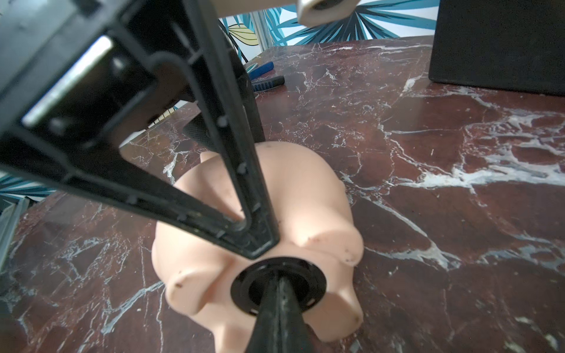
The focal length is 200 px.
Q: Give the end-effector-frame move to the black round plug at (316, 285), all three parts. [mm] A rough figure will do. Write numbers in words.
A: seventeen millimetres right; four millimetres up; two millimetres back
